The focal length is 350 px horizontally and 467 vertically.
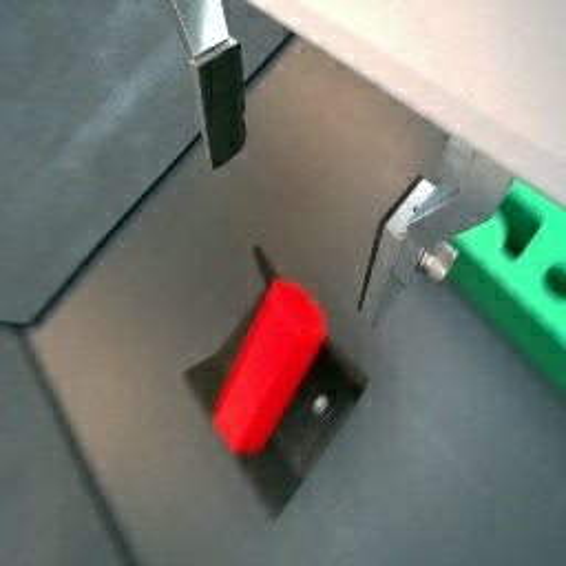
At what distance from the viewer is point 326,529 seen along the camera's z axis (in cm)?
29.0

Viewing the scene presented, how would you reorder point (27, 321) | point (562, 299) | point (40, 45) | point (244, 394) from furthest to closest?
point (27, 321)
point (40, 45)
point (562, 299)
point (244, 394)

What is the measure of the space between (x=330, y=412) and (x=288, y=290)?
0.103 meters

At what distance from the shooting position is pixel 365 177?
37.0 cm

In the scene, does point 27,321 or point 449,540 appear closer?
point 449,540

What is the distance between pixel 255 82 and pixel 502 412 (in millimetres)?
373

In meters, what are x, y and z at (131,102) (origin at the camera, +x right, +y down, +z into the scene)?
(-0.160, -0.150, 0.379)

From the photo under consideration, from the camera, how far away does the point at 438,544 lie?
0.275m

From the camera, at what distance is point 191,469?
12.54 inches

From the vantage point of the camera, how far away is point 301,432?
307 mm

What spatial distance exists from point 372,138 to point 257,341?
0.234 metres

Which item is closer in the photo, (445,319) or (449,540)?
(449,540)

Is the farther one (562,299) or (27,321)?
(27,321)

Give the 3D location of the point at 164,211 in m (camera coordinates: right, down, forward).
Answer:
(-0.128, -0.062, 0.396)

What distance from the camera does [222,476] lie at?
0.313 metres

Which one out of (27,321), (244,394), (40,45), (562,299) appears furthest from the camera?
(27,321)

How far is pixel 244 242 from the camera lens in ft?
1.218

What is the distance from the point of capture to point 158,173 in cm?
40.0

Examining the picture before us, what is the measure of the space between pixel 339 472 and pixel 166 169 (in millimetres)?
308

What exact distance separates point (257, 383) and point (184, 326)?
13.1 centimetres

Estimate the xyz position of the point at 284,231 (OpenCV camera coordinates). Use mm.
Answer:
(8, -42, 368)

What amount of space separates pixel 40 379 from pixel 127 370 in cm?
9.6

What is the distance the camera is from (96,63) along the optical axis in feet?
1.185
